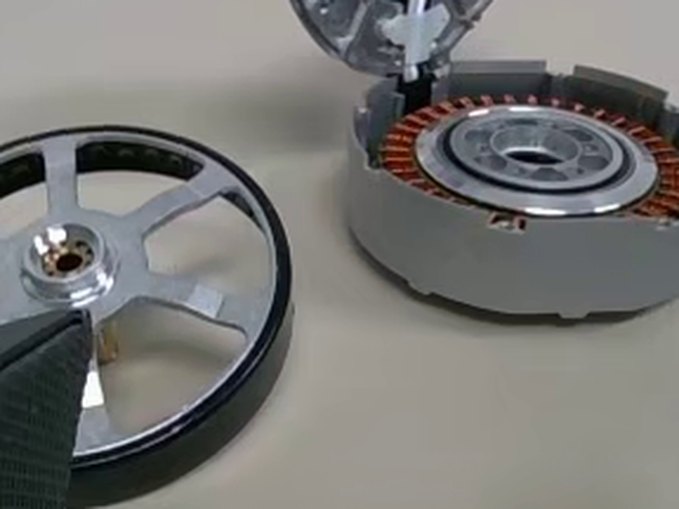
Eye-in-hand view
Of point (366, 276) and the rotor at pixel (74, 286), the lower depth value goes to the rotor at pixel (74, 286).
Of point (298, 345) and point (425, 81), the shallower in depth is point (298, 345).
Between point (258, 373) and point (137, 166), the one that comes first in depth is point (258, 373).
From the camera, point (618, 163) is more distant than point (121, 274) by 5 centimeters.
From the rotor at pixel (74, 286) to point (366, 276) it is 8 centimeters.
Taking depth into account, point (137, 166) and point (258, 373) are 7 centimeters apart.
